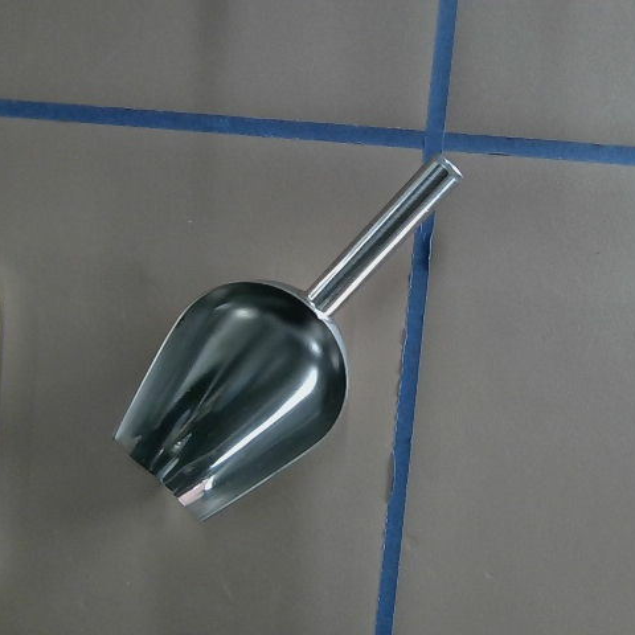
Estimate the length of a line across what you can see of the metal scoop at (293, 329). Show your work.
True size ≈ 23.5 cm
Opposite edges: (157, 478), (448, 161)
Size in the image = sqrt((448 - 157)^2 + (478 - 161)^2) = 430 px
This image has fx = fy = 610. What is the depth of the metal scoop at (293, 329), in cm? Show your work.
Depth = focal length * true size / size in the image = 610 * 23.5 / 430 = 33.3 cm
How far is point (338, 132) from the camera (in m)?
0.34
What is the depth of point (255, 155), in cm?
34.7
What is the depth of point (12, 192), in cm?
35.8
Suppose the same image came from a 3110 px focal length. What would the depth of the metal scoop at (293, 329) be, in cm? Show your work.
Depth = focal length * true size / size in the image = 3110 * 23.5 / 430 = 170.0 cm
